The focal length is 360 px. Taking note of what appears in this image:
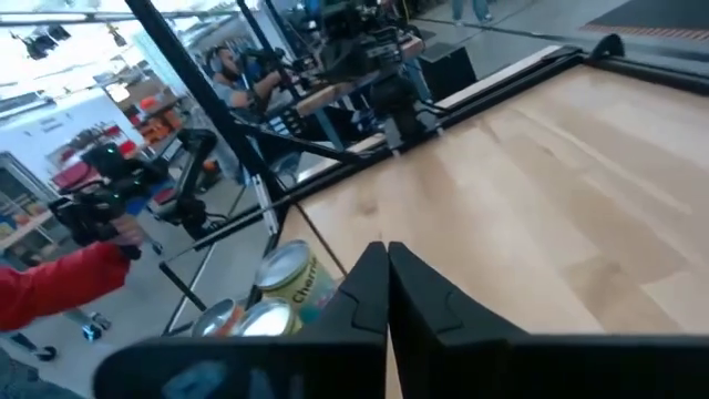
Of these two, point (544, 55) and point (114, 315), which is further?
point (114, 315)

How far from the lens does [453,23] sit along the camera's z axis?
425.7 cm

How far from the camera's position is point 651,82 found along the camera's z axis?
560mm

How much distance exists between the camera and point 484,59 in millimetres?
3293

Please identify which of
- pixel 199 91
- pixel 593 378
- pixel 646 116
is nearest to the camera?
pixel 593 378

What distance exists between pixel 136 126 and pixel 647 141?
14.747ft

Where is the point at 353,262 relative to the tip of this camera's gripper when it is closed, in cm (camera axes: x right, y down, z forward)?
(-1.3, 8.4, 45.8)

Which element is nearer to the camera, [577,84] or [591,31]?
[577,84]

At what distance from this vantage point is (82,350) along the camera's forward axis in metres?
2.293

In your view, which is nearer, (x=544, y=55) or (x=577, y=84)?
(x=577, y=84)

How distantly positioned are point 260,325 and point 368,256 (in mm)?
249

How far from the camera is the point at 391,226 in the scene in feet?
1.956

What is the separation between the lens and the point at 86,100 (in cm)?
392.8

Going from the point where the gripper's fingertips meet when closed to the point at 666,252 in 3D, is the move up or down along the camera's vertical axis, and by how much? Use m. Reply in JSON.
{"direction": "down", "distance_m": 0.033}

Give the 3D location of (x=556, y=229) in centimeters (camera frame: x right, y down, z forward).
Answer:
(23.8, 3.9, 42.0)

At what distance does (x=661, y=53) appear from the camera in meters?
2.155

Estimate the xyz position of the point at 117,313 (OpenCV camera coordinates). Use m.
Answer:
(-1.696, 0.826, 2.521)

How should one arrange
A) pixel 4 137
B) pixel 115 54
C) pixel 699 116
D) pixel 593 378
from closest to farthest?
pixel 593 378, pixel 699 116, pixel 4 137, pixel 115 54

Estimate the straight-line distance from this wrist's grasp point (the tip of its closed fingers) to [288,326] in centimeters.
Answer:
21.7

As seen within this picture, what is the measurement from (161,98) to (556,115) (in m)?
4.332

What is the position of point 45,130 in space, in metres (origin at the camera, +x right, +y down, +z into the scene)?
(-3.148, -0.682, 3.588)

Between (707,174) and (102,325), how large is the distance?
119.89 inches

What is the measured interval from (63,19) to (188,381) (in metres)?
5.244

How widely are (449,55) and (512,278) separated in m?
1.619

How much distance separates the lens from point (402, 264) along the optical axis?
88 millimetres

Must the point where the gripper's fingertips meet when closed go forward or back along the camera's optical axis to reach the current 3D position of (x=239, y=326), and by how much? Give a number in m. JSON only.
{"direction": "forward", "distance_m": 0.207}

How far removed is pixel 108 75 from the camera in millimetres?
4114
